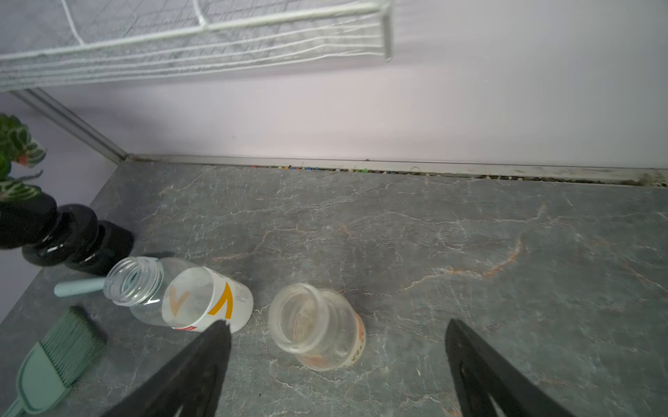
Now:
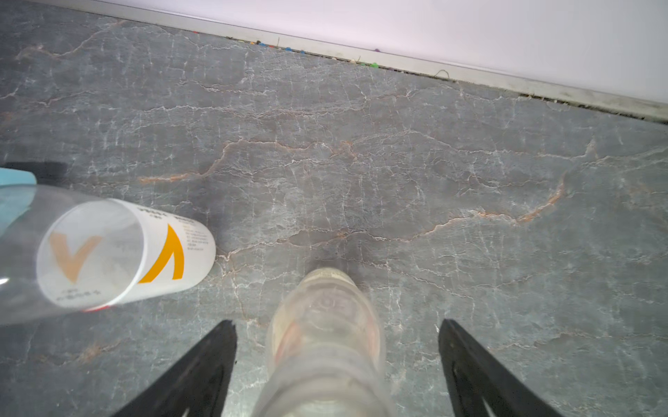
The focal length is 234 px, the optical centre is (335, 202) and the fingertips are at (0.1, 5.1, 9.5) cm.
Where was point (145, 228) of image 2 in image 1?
[215, 282]
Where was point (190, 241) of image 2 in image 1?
[237, 294]
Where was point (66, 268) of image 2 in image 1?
[173, 308]
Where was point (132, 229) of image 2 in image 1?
[207, 287]
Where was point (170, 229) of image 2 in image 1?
[227, 284]
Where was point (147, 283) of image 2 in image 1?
[211, 315]
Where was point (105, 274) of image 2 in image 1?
[188, 316]
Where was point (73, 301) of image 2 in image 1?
[174, 326]
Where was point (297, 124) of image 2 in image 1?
[311, 215]
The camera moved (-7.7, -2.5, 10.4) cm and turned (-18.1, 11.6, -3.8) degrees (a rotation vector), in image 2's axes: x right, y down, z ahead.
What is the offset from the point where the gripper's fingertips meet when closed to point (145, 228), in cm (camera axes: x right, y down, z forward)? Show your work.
Match in image 1: (215, 282)
Lens distortion: small, but non-square pixels can throw off triangulation
Depth ≈ 15.5 cm
Right of the camera = (x − centre x) × depth ÷ focal length = (145 − 335) × 15.5 ÷ 234 = -12.6 cm
Down from the camera = (y − centre y) × depth ÷ focal length = (228 − 202) × 15.5 ÷ 234 = 1.7 cm
From the fingertips = (right, down, depth) − fingertips = (-12.6, 1.7, 15.5) − (0.1, 5.1, 9.5) = (-12.7, -3.4, 6.0) cm
If I closed now, would that point be between the fingertips? no
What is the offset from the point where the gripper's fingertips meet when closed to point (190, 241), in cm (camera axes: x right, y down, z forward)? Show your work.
Match in image 1: (237, 294)
Lens distortion: small, but non-square pixels can throw off triangulation
Depth ≈ 19.8 cm
Right of the camera ≈ -12.3 cm
Down from the camera ≈ 3.0 cm
From the fingertips = (right, down, depth) − fingertips = (-12.3, 3.0, 19.8) − (0.1, 5.1, 9.5) = (-12.4, -2.1, 10.3) cm
If I closed now, would that point be between the fingertips? no
